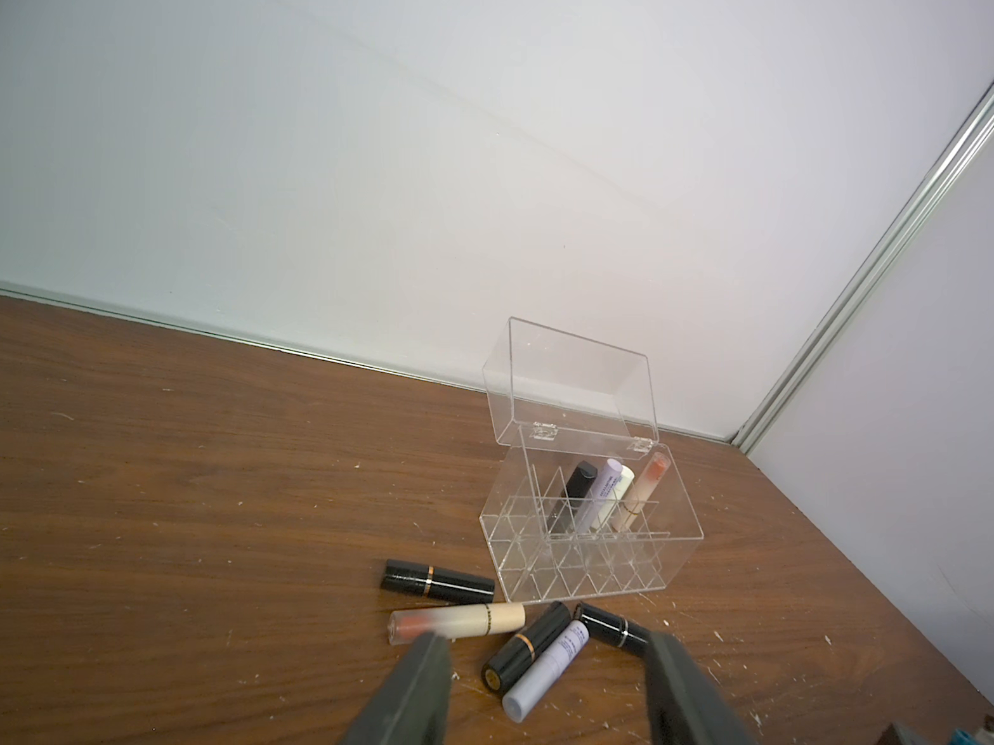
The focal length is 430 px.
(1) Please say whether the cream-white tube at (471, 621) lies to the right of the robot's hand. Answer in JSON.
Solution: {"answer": false}
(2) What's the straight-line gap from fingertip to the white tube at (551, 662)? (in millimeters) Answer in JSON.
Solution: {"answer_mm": 228}
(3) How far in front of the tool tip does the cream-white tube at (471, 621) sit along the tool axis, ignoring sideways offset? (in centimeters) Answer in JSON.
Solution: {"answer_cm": 13.5}
